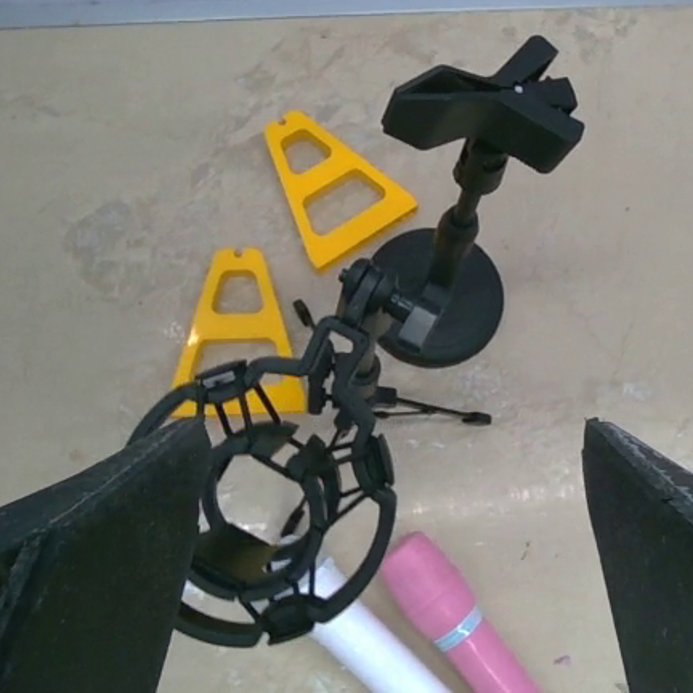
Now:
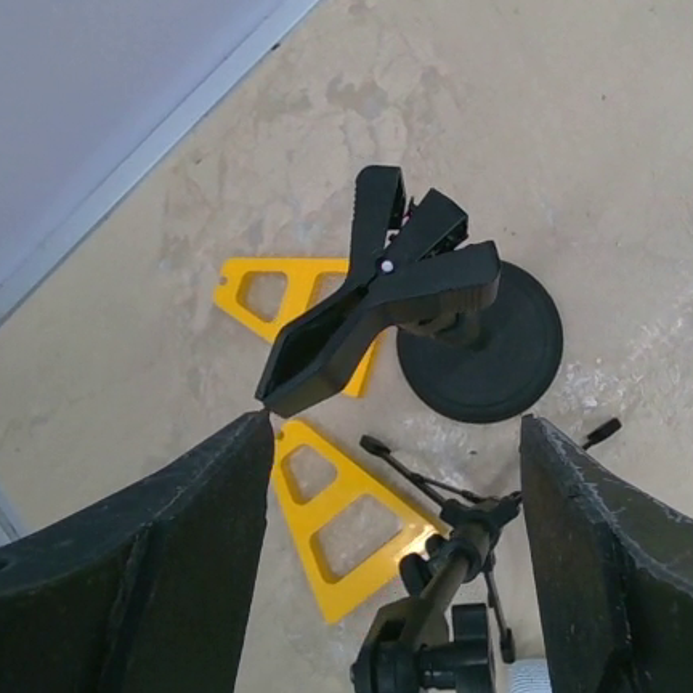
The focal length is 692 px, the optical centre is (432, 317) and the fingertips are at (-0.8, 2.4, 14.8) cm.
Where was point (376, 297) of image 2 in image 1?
[503, 98]
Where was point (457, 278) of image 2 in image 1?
[562, 129]
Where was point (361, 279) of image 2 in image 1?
[498, 83]
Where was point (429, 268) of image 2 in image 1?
[548, 110]
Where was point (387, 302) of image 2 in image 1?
[507, 106]
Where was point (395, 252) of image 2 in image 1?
[526, 88]
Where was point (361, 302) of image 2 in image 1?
[490, 92]
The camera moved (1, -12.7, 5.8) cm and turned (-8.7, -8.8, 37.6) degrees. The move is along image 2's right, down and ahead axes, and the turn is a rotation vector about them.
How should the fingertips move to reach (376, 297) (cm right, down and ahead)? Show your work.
In image 1: (503, 98)
Lens distortion: small
Corrected for the turn = (503, 98) rotated by (8.7, 8.8, -37.6) degrees = (416, -53)
Shift in y = -53 − 297 = -350 px
Pixels from centre = -53 − 317 = -370 px
Depth = (focal length × move down − pixels from centre × move ahead) ÷ shift = (692 × (-12.7) − (-370) × 5.8) ÷ (-350) = (-8788.4 − (-2146)) ÷ (-350) = -6642.4 ÷ (-350) = 19.0 cm
Right of the camera = (x − centre x) × depth ÷ focal length = (376 − 432) × 19.0 ÷ 692 = -1.5 cm
Down from the camera = (y − centre y) × depth ÷ focal length = (297 − 317) × 19.0 ÷ 692 = -0.5 cm
Offset = (right, down, depth) − fingertips = (-1.5, -0.5, 19.0) − (-0.8, 2.4, 14.8) = (-0.7, -2.9, 4.2) cm
Is that point where the fingertips would close? no
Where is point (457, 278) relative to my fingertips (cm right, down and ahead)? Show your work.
In image 1: (562, 129)
Lens distortion: small
Corrected for the turn = (562, 129) rotated by (8.7, 8.8, -37.6) degrees = (487, -70)
Shift in y = -70 − 278 = -348 px
Pixels from centre = -70 − 317 = -387 px
Depth = (focal length × move down − pixels from centre × move ahead) ÷ shift = (692 × (-12.7) − (-387) × 5.8) ÷ (-348) = (-8788.4 − (-2244.6)) ÷ (-348) = -6543.8 ÷ (-348) = 18.8 cm
Right of the camera = (x − centre x) × depth ÷ focal length = (457 − 432) × 18.8 ÷ 692 = 0.7 cm
Down from the camera = (y − centre y) × depth ÷ focal length = (278 − 317) × 18.8 ÷ 692 = -1.1 cm
Offset = (right, down, depth) − fingertips = (0.7, -1.1, 18.8) − (-0.8, 2.4, 14.8) = (1.5, -3.5, 4.0) cm
Is that point where the fingertips would close? no
